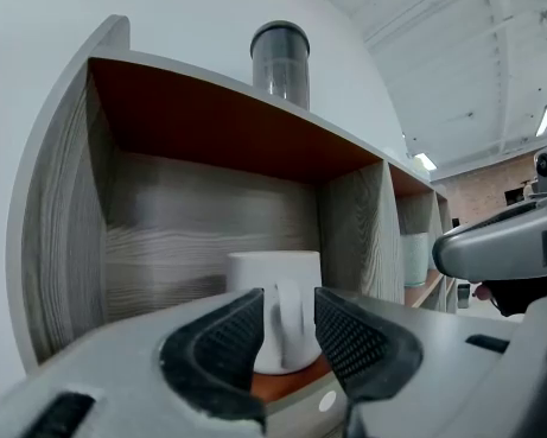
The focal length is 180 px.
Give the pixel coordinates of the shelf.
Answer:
(62, 207)

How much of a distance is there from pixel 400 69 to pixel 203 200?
2451mm

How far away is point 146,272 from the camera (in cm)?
16.3

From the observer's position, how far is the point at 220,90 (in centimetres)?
10.5

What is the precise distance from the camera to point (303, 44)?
7.32 inches

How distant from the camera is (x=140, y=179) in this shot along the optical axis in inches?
6.70

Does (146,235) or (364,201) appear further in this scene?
(364,201)

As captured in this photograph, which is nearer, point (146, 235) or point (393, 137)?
point (146, 235)

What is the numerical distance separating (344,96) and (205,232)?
1.879 feet

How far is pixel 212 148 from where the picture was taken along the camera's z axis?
179 mm

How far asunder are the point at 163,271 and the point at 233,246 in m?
0.083

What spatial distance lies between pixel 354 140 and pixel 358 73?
80.1cm

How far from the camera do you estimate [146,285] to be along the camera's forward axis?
161 mm

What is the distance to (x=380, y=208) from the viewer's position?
8.12 inches

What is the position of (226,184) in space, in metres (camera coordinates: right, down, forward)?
(-0.061, -0.044, 0.225)

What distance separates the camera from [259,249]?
0.775 feet

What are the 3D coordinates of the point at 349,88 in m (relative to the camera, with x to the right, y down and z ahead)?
(0.268, -0.467, 0.511)

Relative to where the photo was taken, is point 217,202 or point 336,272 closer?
point 217,202

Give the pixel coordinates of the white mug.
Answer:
[265, 285]
